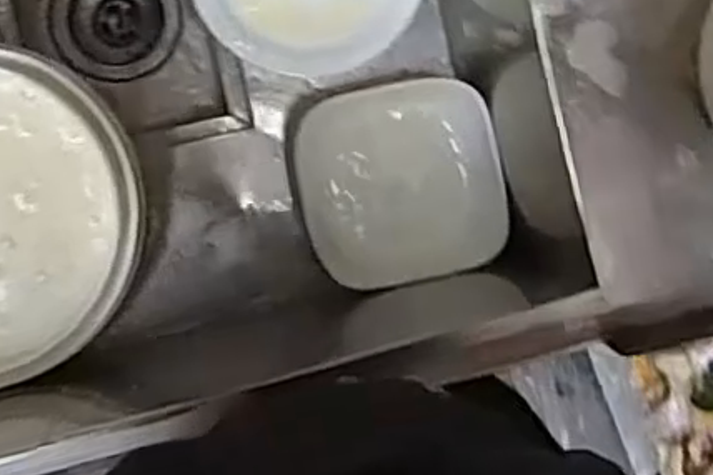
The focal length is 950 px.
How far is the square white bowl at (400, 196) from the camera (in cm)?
73.5
